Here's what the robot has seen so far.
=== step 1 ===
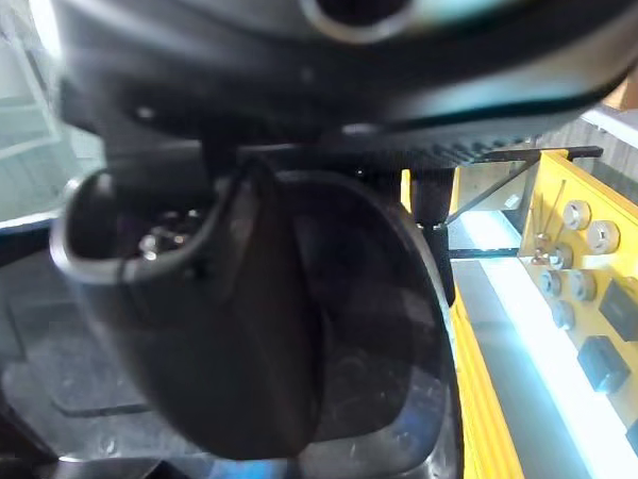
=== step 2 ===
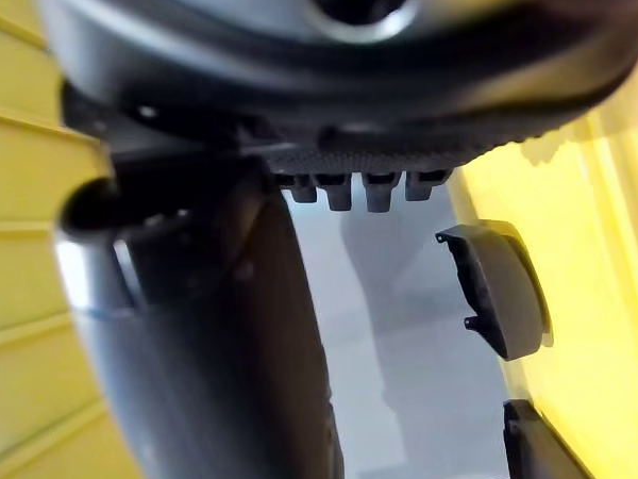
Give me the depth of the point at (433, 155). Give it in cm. 7.2 cm.
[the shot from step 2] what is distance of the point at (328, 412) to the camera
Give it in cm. 8.0 cm.
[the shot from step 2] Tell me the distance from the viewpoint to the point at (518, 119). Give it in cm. 6.1 cm.
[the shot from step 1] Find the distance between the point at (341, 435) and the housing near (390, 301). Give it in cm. 4.3 cm.
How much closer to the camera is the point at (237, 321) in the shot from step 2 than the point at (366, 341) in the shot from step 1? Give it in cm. 4.1 cm.
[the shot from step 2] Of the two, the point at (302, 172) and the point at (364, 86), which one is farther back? The point at (302, 172).
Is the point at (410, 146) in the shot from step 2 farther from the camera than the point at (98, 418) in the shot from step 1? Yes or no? No.
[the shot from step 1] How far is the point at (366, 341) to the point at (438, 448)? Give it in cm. 3.5 cm.
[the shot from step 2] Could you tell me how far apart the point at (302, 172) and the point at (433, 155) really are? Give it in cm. 3.8 cm.
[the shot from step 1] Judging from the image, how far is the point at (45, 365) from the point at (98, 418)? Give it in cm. 2.8 cm.
